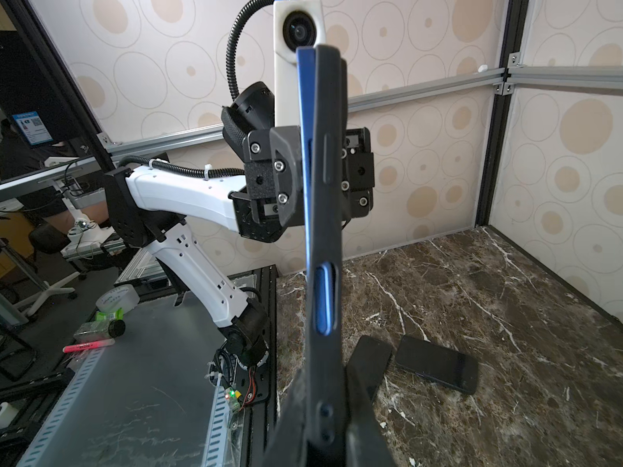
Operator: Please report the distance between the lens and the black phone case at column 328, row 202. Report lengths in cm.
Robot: 8 cm, roughly.
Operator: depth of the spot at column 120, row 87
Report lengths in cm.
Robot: Somewhere near 60 cm.
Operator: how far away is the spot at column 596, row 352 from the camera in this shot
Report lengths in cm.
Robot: It's about 46 cm away.
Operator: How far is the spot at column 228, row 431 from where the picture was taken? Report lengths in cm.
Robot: 50 cm from the camera.
